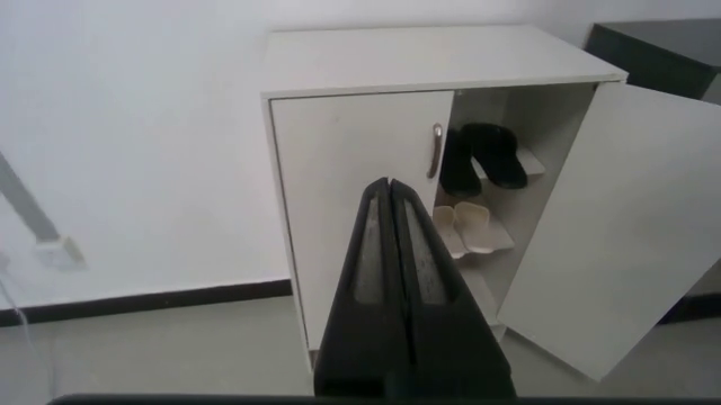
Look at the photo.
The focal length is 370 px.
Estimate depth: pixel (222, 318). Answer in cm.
113.7 centimeters
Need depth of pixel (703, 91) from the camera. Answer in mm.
639 millimeters
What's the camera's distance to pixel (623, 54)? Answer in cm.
76.4 centimeters
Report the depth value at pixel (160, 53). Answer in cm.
70.4 centimeters
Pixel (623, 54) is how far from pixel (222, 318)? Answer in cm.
124.2 centimeters
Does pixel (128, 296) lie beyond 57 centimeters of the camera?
yes
